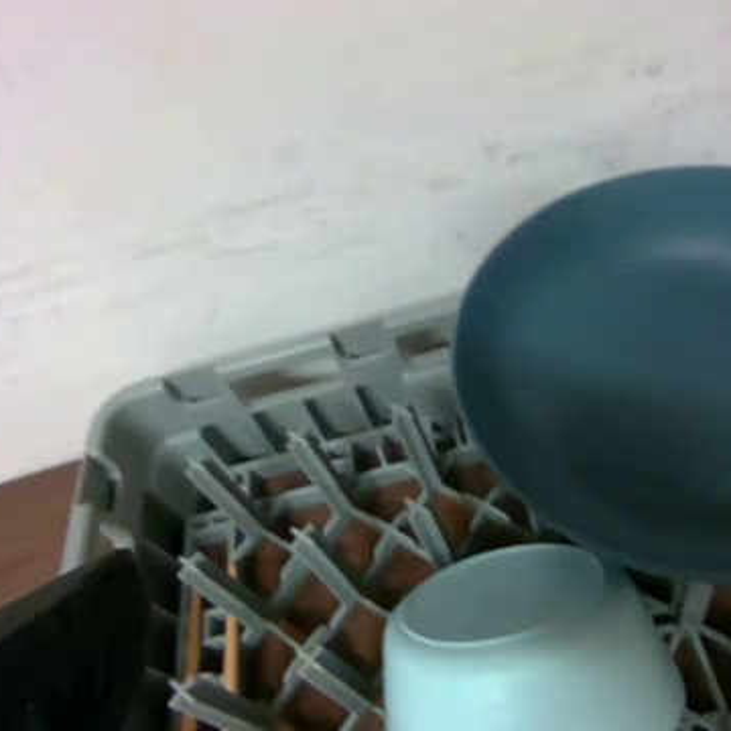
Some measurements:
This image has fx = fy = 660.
- Tell me which way, left or right, the TCP should go for the dark-blue bowl seen at (729,362).
A: right B: left
- A
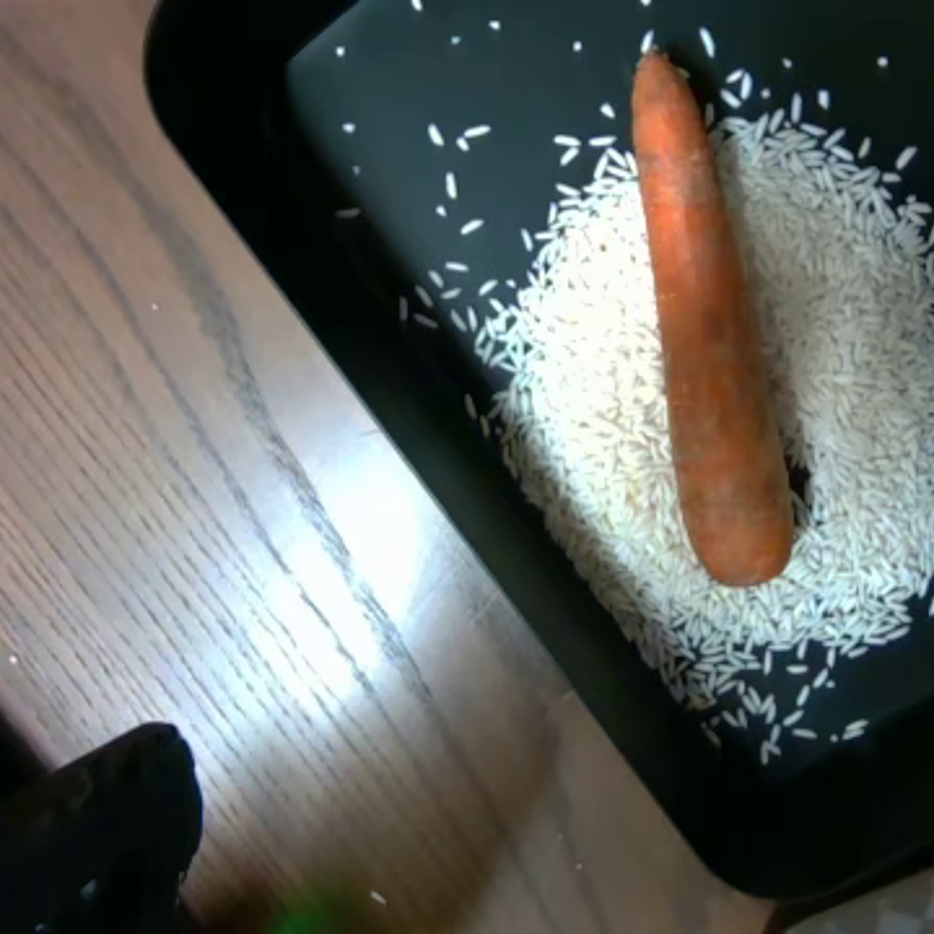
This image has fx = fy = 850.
- Tell me which way, left or right, the TCP should go for the carrot seen at (725,439).
A: right B: left
- A
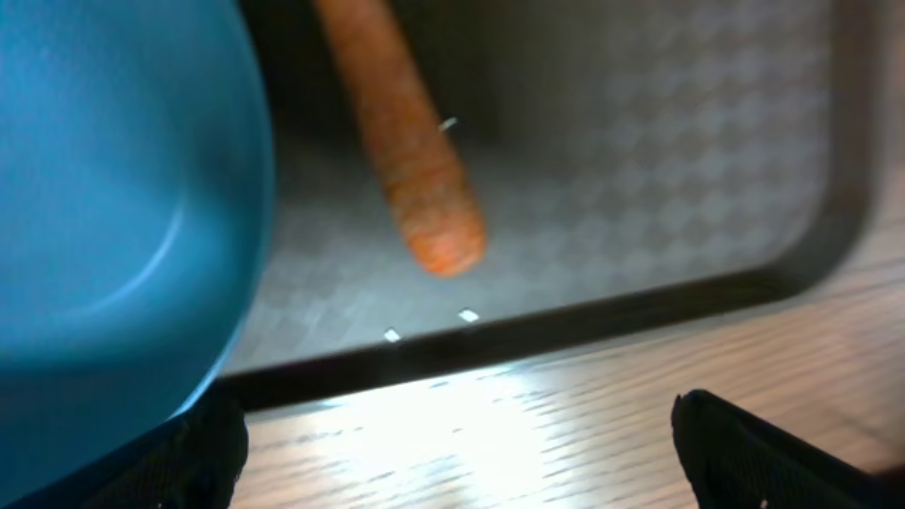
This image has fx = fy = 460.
- Tell me which way, left or right, the TCP should go for the carrot seen at (413,154).
A: right B: left
- B
